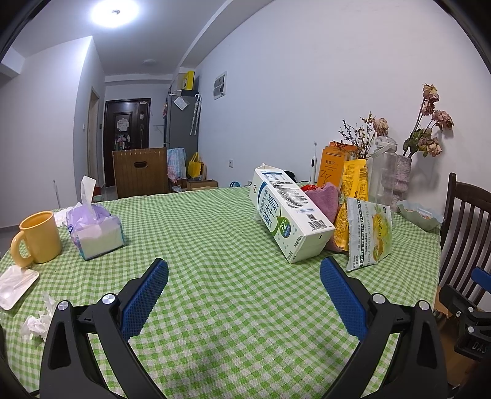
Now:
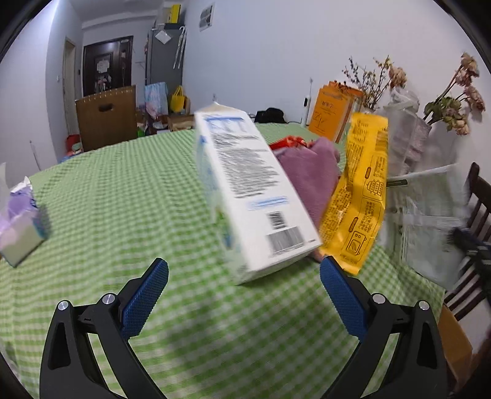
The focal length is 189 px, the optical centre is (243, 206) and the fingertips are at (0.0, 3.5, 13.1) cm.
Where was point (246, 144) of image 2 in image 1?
[287, 186]
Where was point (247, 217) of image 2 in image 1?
[297, 215]
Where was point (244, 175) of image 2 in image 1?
[291, 199]
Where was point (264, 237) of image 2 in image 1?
[307, 223]
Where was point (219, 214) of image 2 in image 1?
[280, 219]
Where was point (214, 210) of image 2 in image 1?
[275, 220]
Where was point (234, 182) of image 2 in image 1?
[287, 202]
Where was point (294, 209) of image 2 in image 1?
[318, 213]
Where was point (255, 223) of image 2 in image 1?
[301, 218]
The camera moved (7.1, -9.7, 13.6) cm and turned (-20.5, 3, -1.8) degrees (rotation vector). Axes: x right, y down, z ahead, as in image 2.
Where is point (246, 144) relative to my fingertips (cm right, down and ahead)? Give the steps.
Same point in image 1: (287, 186)
Lens distortion: too large to triangulate
Depth by eye ≈ 19.8 cm
Right of the camera ≈ 0.3 cm
Down from the camera ≈ -6.7 cm
Offset = (right, down, depth) − fingertips = (0.3, -6.7, 19.8) − (0.0, 3.5, 13.1) = (0.3, -10.2, 6.7) cm
Is that point where the fingertips would close? no
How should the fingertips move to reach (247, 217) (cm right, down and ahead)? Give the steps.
Same point in image 1: (297, 215)
Lens distortion: small
With the camera's turn undone = (297, 215) rotated by (20.5, -3, 1.8) degrees = (289, 147)
Shift in y = 147 − 217 = -70 px
Pixels from centre = 147 − 206 = -59 px
Depth = (focal length × move down − pixels from centre × move ahead) / shift = (189 × (-9.7) − (-59) × 13.6) / (-70) = (-1833.3 − (-802.4)) / (-70) = -1030.9 / (-70) = 14.7 cm
Right of the camera = (x − centre x) × depth / focal length = (247 − 243) × 14.7 / 189 = 0.3 cm
Down from the camera = (y − centre y) × depth / focal length = (217 − 206) × 14.7 / 189 = 0.9 cm
Offset = (right, down, depth) − fingertips = (0.3, 0.9, 14.7) − (0.0, 3.5, 13.1) = (0.3, -2.6, 1.6) cm
Is that point where the fingertips would close? no
